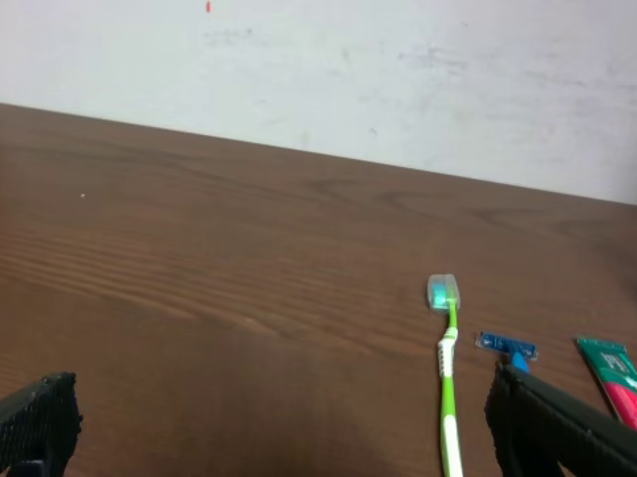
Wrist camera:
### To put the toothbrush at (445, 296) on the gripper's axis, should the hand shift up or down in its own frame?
down

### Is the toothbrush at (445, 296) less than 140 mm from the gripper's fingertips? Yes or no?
No.

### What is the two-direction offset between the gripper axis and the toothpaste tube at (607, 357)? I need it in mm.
249 to the right; 147 down

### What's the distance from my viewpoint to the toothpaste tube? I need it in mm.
319

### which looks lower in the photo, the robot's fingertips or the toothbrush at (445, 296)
The robot's fingertips.

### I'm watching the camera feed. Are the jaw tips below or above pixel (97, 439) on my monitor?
Above.

